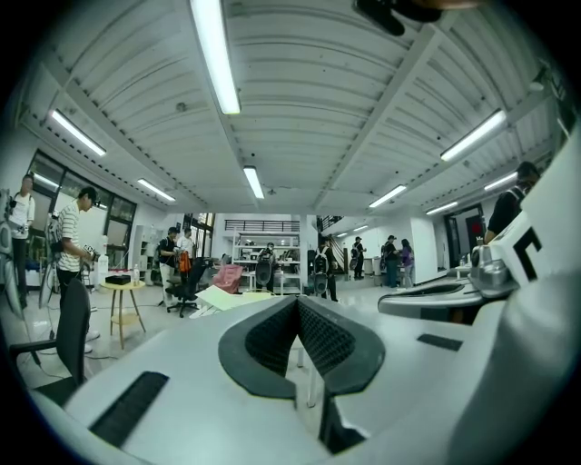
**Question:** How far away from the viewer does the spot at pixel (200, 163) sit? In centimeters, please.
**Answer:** 204.6 centimeters.

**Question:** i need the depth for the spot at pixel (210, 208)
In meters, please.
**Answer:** 3.970 meters.

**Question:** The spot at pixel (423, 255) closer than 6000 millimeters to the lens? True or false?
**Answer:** True.

